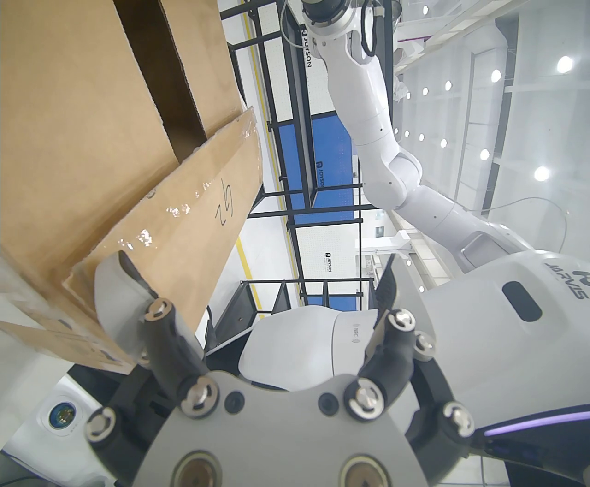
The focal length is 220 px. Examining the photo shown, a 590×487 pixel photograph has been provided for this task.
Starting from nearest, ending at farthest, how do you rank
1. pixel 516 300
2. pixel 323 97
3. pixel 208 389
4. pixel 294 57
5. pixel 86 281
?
pixel 208 389 < pixel 86 281 < pixel 516 300 < pixel 294 57 < pixel 323 97

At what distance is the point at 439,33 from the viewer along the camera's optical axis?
142.29 inches

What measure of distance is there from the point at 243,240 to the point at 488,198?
480.3cm

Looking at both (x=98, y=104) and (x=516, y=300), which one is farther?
(x=516, y=300)

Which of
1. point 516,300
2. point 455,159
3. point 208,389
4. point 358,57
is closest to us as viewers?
point 208,389

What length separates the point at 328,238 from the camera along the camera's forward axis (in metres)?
3.542

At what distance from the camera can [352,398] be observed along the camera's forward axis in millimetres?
55

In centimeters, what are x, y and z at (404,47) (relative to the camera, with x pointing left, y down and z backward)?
(-246.2, -399.6, -411.0)

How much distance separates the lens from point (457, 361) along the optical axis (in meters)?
0.265

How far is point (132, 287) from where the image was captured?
0.079m

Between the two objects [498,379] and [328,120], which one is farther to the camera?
[328,120]

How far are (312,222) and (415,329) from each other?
11.226 feet

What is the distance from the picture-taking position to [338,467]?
0.146 feet

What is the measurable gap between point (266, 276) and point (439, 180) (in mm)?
4701

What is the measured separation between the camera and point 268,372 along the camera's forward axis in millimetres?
385

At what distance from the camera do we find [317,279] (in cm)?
176.8

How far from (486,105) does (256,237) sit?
479.2 centimetres

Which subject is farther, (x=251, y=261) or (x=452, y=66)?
(x=452, y=66)

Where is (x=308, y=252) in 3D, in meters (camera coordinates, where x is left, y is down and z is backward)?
(-0.451, 0.090, -3.744)

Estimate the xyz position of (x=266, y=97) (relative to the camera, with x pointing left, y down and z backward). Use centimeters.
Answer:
(19.5, -193.0, -277.2)

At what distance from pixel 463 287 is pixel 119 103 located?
45.4 cm

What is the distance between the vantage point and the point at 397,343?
0.232 feet

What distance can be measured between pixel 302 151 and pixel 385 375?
961 millimetres
